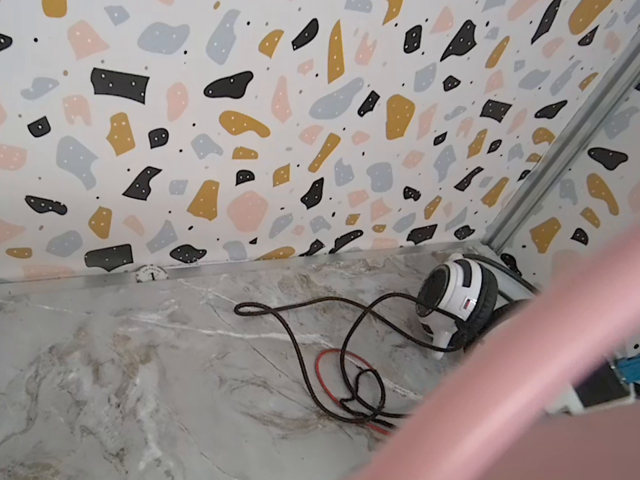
### depth check: the surface at (183,473) vs the surface at (257,252), which is farther
surface at (257,252)

### how far apart the surface at (137,216) and the surface at (594,173)
Use cm. Round it. Digits only.
67

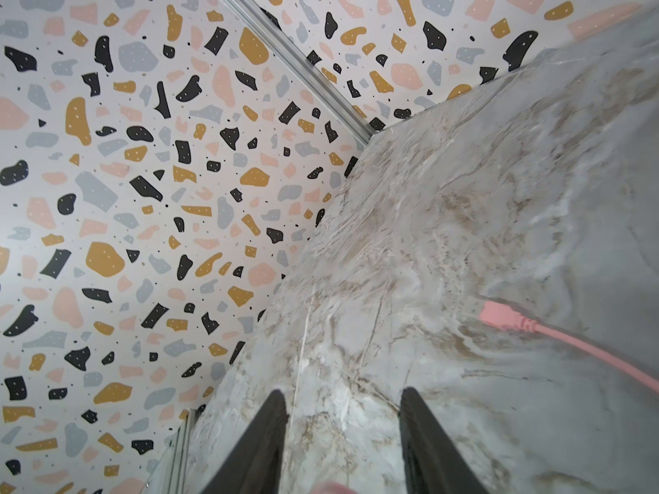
### depth check: the surface at (571,150) vs the surface at (477,425), which is farther
surface at (571,150)

### how far apart the surface at (595,394) and the surface at (240,112)
Use cm. Round it. Digits only.
67

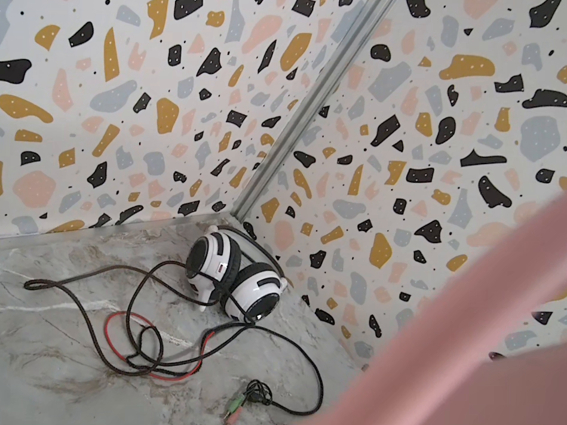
### depth check: the surface at (443,154) vs the surface at (158,178), which is farther
surface at (443,154)

### how far apart the surface at (166,175) and the surface at (194,113)
Use cm. Round it. Digits only.
11

